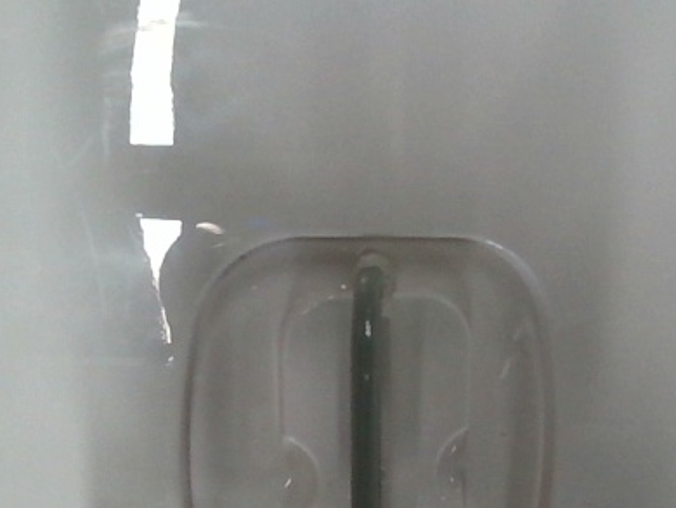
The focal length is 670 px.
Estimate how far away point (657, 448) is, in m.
0.189
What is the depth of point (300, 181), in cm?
16.8
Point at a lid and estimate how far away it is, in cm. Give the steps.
Location: (458, 358)
Edges: (187, 435), (551, 430)
Span in the image = √((551 − 187)² + (435 − 430)²) = 364 px
Real span ≈ 9.8 cm
Distance = focal length × real span ÷ span in the image = 670 × 9.8 ÷ 364 = 18.0 cm
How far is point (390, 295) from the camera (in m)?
0.175
